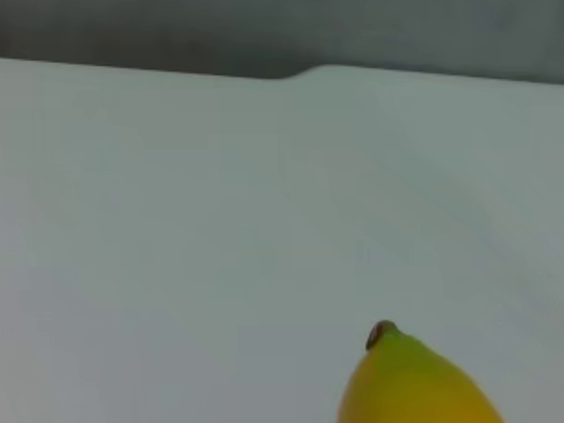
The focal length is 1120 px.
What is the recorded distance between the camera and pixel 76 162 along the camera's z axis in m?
0.445

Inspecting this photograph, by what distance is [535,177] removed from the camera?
0.568 metres

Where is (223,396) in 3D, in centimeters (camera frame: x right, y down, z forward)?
(-1.9, 5.9, 36.2)

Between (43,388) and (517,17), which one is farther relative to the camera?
(517,17)

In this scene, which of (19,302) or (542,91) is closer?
(19,302)

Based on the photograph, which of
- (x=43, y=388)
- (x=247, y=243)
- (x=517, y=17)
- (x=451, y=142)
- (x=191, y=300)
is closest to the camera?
(x=43, y=388)

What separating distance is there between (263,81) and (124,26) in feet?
0.253

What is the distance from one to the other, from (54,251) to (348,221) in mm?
135

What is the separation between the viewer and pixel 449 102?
0.611 meters

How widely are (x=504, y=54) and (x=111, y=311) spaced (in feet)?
1.218

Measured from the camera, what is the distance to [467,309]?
449mm

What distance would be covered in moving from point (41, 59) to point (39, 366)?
0.249 metres

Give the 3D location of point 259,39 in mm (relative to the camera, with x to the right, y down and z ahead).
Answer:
(-12, -93, 598)

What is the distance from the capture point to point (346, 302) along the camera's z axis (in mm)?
426

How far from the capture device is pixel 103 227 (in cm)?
41.7

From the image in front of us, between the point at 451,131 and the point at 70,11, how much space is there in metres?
0.204

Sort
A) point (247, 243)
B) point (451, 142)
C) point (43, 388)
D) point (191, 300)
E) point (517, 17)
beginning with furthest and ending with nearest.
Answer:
1. point (517, 17)
2. point (451, 142)
3. point (247, 243)
4. point (191, 300)
5. point (43, 388)

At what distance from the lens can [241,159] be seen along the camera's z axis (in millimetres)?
490

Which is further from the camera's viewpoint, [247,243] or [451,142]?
[451,142]

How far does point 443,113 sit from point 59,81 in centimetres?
21.3

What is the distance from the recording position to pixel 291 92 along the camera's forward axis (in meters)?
0.561

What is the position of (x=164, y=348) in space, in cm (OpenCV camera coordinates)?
(-3.9, 4.5, 37.3)

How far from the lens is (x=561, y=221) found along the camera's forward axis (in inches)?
21.19
